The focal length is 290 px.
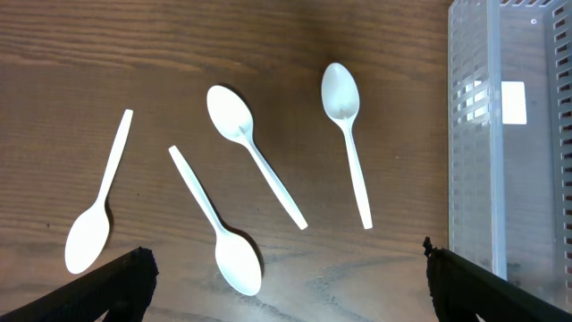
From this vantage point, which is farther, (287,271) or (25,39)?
(25,39)

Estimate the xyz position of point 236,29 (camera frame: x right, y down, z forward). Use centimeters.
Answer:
(-5.8, -14.5, 31.7)

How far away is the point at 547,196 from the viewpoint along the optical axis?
0.290 metres

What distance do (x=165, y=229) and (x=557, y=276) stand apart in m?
0.392

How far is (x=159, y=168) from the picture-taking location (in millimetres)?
303

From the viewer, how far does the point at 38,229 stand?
0.980 feet

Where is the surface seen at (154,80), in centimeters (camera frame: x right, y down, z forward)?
(-14.6, -8.9, 31.3)

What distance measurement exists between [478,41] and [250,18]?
22.3 cm

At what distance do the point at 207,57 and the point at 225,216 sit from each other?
6.72 inches

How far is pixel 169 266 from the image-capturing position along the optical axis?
0.292 m

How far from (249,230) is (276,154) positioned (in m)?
0.082

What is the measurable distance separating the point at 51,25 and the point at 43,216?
21.2 cm

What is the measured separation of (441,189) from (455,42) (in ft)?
0.489

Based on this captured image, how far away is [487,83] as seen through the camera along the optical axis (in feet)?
0.734

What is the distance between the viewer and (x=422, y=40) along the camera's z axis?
311 millimetres

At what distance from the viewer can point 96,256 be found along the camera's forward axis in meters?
0.292

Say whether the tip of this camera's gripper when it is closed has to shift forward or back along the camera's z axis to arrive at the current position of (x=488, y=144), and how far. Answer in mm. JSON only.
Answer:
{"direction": "forward", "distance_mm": 124}

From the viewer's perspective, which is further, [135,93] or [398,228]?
[135,93]

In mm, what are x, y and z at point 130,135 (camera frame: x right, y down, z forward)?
(-168, -28, 307)

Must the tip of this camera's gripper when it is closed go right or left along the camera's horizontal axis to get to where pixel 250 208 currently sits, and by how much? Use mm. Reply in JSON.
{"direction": "left", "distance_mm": 38}

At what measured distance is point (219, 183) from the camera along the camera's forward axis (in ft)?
0.984

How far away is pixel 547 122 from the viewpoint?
0.297 metres

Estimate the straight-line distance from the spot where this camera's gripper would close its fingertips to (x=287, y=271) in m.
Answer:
0.209

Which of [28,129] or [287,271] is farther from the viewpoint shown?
[28,129]

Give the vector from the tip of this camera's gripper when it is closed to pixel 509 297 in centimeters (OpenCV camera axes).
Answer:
(4.9, -0.4, -3.3)
